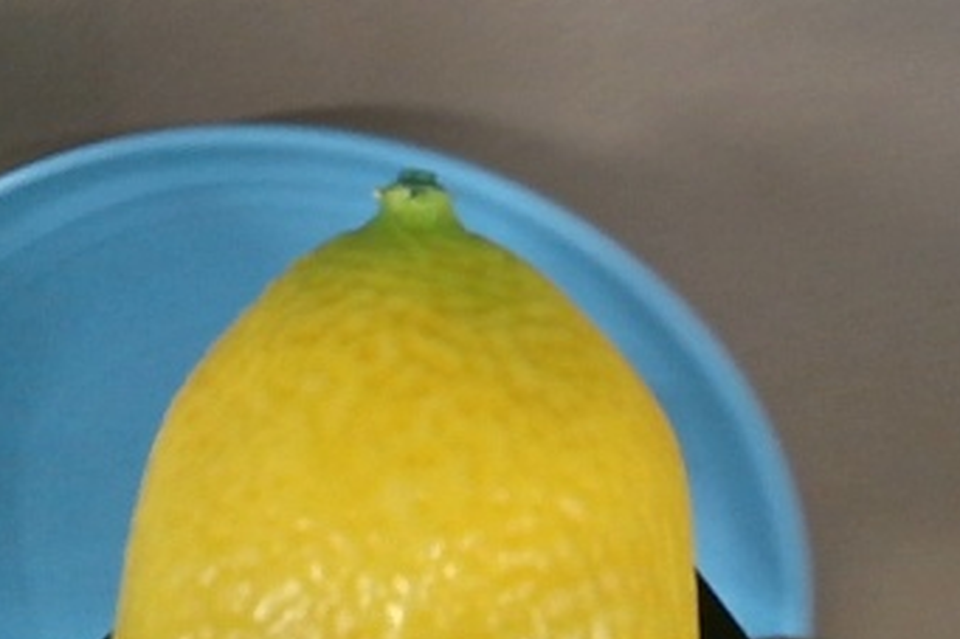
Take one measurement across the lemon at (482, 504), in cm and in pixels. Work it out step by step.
Actual span ≈ 5.7 cm
Edge pixels: (140, 502), (692, 506)
Span in the image = √((692 − 140)² + (506 − 502)²) = 552 px
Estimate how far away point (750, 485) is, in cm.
20.0
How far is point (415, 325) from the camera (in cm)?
10.8
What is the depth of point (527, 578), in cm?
9.6
